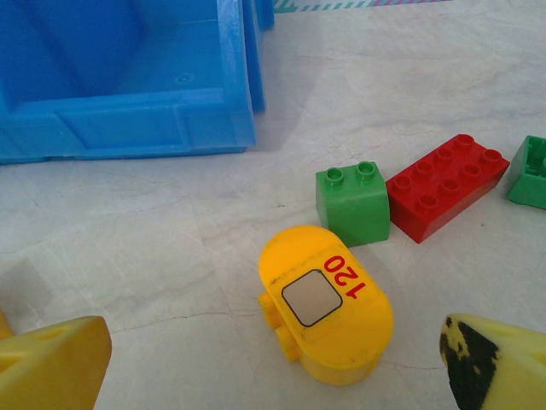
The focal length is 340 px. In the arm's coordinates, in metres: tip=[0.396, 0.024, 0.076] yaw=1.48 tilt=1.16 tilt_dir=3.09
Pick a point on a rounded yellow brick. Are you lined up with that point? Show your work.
Rounded yellow brick: at (328, 308)
Where the gripper would land, going straight down: (288, 384)
Gap right in the picture ≈ 0.018 m
Gap up in the picture ≈ 0.019 m
Picture right, in the arm's axes = (cos(yaw), sin(yaw)) = (cos(1.48), sin(1.48)) = (0.091, 0.996)
Picture up, in the arm's axes = (-sin(yaw), cos(yaw)) = (-0.996, 0.091)
Move = gap right × picture right + gap up × picture up = 0.018 × (0.091, 0.996) + 0.019 × (-0.996, 0.091) = (-0.017, 0.020) m
Target = tip + move = (0.396, 0.024) + (-0.017, 0.020) = (0.379, 0.044) m
Length of the move = √((-0.017)² + 0.020²) = 0.026 m
Lined up (within 0.02 m)? 0.026 ≥ 0.02, so no
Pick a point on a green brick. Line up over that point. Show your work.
Green brick: at (351, 204)
Where the gripper would land, going straight down: (288, 384)
Gap right in the picture ≈ 0.036 m
Gap up in the picture ≈ 0.073 m
Picture right, in the arm's axes = (cos(yaw), sin(yaw)) = (cos(1.48), sin(1.48)) = (0.091, 0.996)
Picture up, in the arm's axes = (-sin(yaw), cos(yaw)) = (-0.996, 0.091)
Move = gap right × picture right + gap up × picture up = 0.036 × (0.091, 0.996) + 0.073 × (-0.996, 0.091) = (-0.069, 0.042) m
Target = tip + move = (0.396, 0.024) + (-0.069, 0.042) = (0.327, 0.066) m
Length of the move = √((-0.069)² + 0.042²) = 0.081 m
Lined up already (within 0.02 m)? 0.081 ≥ 0.02, so no
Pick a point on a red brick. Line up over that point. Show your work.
Red brick: at (445, 183)
Where the gripper would land, going straight down: (288, 384)
Gap right in the picture ≈ 0.085 m
Gap up in the picture ≈ 0.085 m
Picture right, in the arm's axes = (cos(yaw), sin(yaw)) = (cos(1.48), sin(1.48)) = (0.091, 0.996)
Picture up, in the arm's axes = (-sin(yaw), cos(yaw)) = (-0.996, 0.091)
Move = gap right × picture right + gap up × picture up = 0.085 × (0.091, 0.996) + 0.085 × (-0.996, 0.091) = (-0.077, 0.092) m
Target = tip + move = (0.396, 0.024) + (-0.077, 0.092) = (0.319, 0.116) m
Length of the move = √((-0.077)² + 0.092²) = 0.120 m
Lined up already (within 0.02 m)? 0.120 ≥ 0.02, so no
